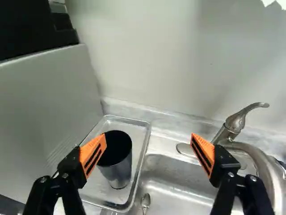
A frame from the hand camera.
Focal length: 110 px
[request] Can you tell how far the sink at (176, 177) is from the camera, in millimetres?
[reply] 459 mm
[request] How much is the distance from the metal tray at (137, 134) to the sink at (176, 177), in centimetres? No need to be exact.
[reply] 25 cm
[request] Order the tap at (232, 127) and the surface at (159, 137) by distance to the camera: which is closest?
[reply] the tap at (232, 127)
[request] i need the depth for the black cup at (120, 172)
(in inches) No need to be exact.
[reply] 9 in
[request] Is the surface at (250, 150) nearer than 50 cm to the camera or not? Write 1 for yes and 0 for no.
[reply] 1
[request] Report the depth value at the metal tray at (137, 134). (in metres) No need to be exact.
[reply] 0.47 m
